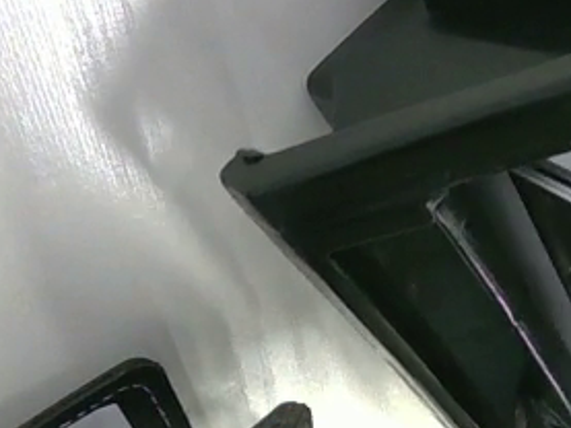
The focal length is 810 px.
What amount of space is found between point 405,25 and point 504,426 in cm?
7.1

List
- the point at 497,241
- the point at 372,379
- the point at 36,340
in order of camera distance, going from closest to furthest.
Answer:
the point at 497,241, the point at 36,340, the point at 372,379

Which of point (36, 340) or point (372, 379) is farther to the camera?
point (372, 379)

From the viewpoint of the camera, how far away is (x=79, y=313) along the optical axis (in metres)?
0.136

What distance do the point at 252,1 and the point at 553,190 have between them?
6.1 centimetres

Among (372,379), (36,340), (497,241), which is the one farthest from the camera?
(372,379)

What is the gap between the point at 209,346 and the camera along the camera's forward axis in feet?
0.488

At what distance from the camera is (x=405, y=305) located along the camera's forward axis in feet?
0.396

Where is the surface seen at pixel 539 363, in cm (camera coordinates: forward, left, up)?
(12.4, -4.1, -2.4)

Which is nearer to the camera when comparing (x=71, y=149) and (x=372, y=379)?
(x=71, y=149)

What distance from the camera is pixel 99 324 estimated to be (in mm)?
138

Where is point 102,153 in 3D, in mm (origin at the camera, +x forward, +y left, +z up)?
(131, 27, 9)

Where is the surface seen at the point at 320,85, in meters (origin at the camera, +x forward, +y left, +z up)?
(0.138, -0.006, 0.021)

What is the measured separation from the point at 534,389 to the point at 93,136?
0.266 feet

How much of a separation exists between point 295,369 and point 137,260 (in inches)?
1.62

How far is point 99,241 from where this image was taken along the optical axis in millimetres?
134

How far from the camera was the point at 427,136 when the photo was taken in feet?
0.322

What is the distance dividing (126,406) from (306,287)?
0.129ft

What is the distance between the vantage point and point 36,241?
0.426 feet

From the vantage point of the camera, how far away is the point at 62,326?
135 millimetres

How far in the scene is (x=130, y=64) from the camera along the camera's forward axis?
0.129 meters
